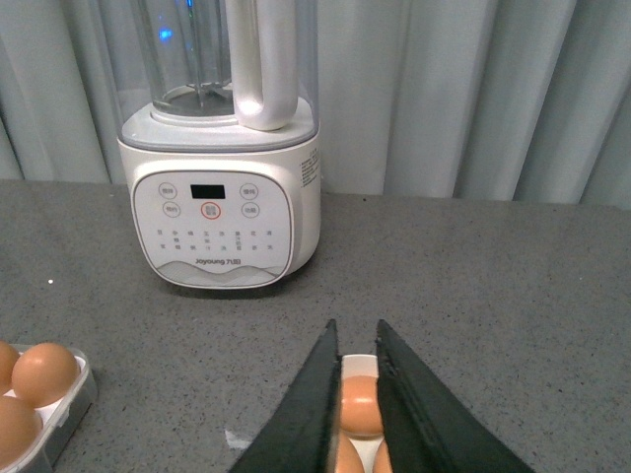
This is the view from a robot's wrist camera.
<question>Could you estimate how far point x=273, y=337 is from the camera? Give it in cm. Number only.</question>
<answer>38</answer>
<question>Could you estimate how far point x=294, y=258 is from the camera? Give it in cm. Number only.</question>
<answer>41</answer>
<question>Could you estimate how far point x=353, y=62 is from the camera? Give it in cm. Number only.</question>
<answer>55</answer>
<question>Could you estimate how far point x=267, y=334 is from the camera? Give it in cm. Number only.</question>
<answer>39</answer>
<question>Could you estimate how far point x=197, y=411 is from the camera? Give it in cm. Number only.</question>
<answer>32</answer>
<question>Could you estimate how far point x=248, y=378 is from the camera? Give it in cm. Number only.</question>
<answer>34</answer>
